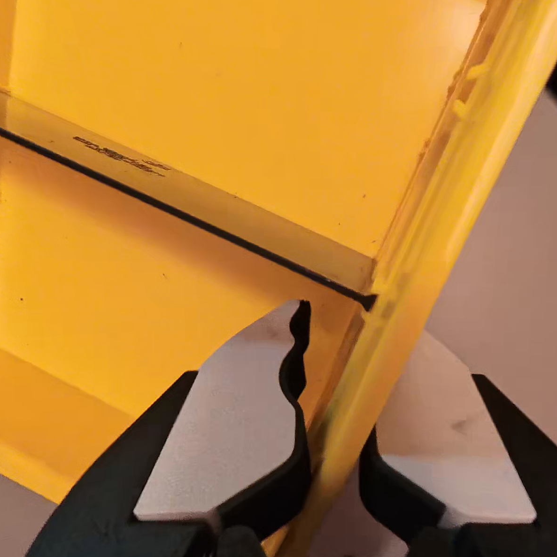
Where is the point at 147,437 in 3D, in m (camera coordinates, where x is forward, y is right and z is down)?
(0.078, -0.026, 0.033)

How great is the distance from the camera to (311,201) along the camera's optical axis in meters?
0.164

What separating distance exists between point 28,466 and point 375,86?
0.212 m

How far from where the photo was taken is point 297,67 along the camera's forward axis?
0.160m

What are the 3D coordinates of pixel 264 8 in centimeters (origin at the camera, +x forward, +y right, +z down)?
(16.2, -0.3, -10.1)

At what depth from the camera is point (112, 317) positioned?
0.202 m

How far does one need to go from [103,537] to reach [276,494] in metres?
0.028

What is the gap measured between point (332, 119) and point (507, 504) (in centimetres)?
14.4

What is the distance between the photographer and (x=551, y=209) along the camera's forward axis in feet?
0.741

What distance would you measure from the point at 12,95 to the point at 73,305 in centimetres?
9.6

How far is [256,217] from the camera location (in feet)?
0.479

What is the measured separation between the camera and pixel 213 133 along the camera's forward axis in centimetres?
17.4

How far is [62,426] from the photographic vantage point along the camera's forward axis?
0.628 feet

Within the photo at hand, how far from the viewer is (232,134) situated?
172 mm

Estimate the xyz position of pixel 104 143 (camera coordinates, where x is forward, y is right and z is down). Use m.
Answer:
(0.179, -0.068, -0.053)

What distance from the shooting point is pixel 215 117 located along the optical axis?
173mm
